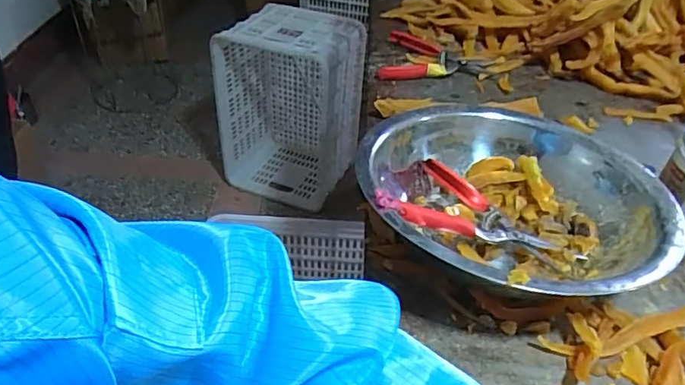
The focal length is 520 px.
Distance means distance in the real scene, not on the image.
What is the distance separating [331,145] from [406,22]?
0.788m

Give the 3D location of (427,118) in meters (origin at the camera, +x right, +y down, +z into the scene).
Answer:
(0.092, -0.079, 0.575)

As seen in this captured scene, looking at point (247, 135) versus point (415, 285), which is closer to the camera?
point (415, 285)

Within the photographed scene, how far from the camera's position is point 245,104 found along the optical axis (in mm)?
1710

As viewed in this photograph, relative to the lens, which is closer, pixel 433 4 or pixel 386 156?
pixel 386 156

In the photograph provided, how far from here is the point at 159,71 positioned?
2.392 metres

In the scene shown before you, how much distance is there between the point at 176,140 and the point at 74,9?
792 millimetres

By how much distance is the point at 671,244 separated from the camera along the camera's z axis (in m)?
0.427

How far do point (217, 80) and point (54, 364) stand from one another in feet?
4.782

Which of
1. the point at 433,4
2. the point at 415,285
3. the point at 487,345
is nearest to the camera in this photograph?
the point at 487,345

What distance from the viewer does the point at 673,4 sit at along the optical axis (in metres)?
0.858

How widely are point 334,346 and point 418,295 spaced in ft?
0.659

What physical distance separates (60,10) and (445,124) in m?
2.237

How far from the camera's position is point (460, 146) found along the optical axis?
0.581m

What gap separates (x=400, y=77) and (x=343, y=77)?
0.781 metres

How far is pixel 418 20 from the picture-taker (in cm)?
91.4

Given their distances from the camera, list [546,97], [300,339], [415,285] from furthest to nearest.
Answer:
[546,97], [415,285], [300,339]

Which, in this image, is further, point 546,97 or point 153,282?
point 546,97

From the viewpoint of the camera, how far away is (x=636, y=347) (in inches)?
16.56

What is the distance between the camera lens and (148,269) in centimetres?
24.6

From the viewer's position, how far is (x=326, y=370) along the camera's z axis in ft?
0.932

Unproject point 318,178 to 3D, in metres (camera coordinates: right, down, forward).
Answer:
(-0.085, -0.046, 1.776)

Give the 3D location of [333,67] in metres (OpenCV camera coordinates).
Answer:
(-0.029, -0.346, 1.467)
